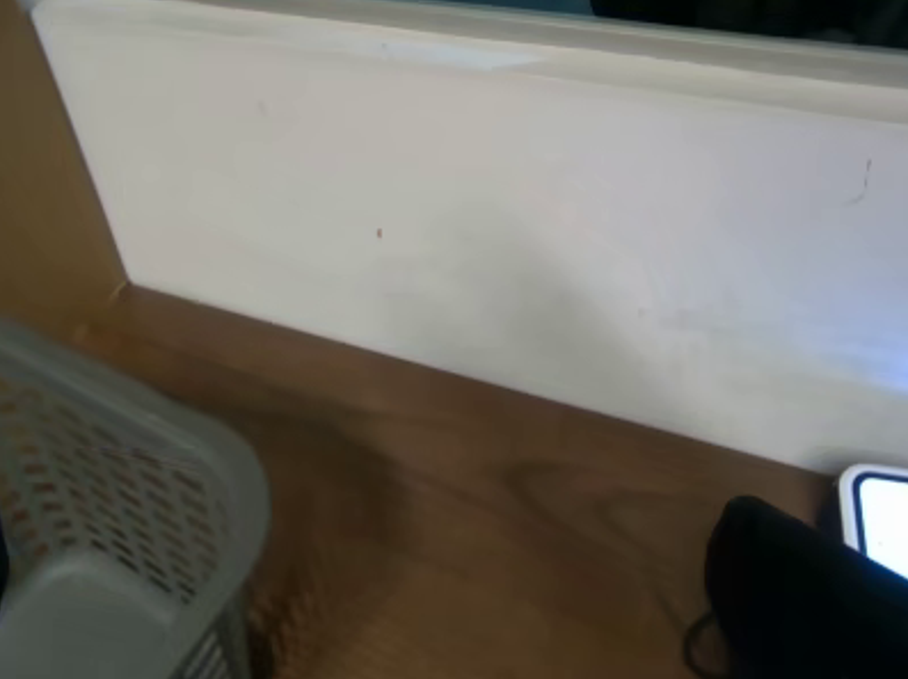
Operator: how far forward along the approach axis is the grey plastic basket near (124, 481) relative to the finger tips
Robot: 319 millimeters
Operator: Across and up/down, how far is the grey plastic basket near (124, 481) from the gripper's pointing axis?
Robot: left: 154 millimeters and down: 277 millimeters
